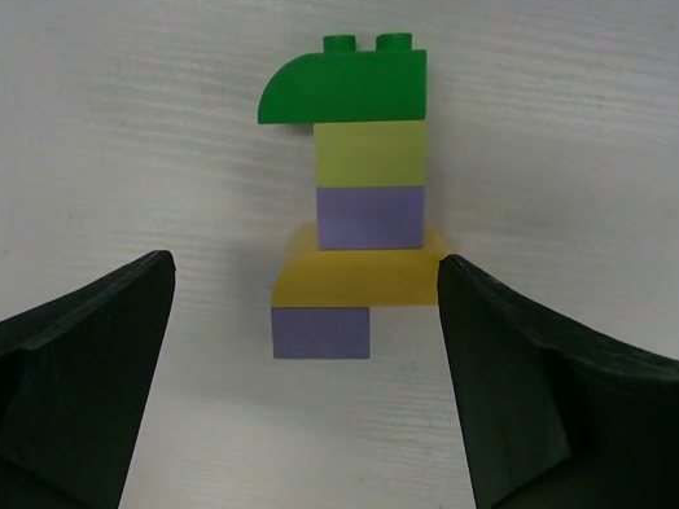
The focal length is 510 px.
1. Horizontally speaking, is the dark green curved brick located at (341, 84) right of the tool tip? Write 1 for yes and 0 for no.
1
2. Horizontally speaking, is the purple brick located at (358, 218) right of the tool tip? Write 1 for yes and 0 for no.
1
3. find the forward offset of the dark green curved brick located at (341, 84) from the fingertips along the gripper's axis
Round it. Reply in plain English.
Looking down the gripper's axis, the fingertips are behind the dark green curved brick located at (341, 84) by 3 cm.
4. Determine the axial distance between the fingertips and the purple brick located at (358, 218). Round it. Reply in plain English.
The axial distance from the jaws to the purple brick located at (358, 218) is 1 cm.
